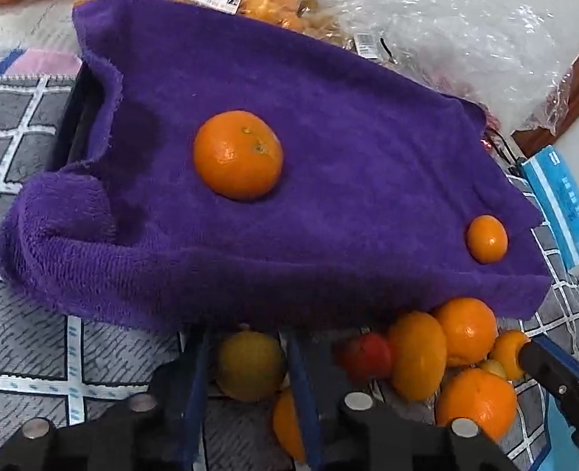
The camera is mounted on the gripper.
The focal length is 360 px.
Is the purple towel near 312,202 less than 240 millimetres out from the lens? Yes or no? yes
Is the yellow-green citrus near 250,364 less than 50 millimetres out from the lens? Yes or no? no
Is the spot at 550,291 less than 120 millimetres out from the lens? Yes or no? no
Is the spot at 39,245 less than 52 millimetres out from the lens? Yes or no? no
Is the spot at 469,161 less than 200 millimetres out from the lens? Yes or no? no
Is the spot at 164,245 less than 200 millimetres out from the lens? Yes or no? yes
